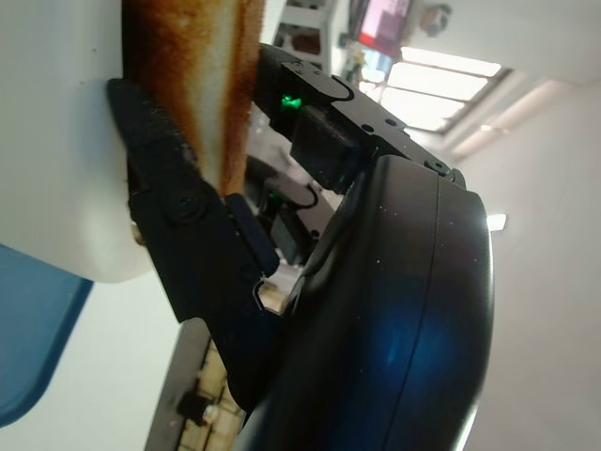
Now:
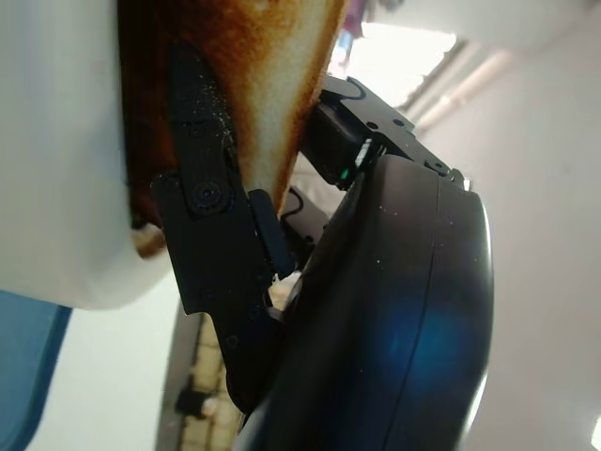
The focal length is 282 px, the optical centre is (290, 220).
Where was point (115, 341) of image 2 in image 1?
[125, 325]
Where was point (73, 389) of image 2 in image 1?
[82, 363]
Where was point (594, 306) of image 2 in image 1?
out of view
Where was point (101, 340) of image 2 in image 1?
[113, 322]
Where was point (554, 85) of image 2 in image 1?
out of view
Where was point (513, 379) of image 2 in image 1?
[537, 429]
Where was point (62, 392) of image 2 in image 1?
[71, 363]
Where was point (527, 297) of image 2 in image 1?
[560, 342]
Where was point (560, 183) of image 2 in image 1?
out of view
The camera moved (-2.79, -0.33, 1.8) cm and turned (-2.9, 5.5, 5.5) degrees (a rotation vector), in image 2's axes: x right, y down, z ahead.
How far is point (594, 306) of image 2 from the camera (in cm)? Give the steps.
Match in image 1: out of view, so can't triangulate
Depth by eye ≈ 186.3 cm
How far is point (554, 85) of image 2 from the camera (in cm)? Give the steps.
Match in image 1: out of view, so can't triangulate
Depth by eye ≈ 229.0 cm
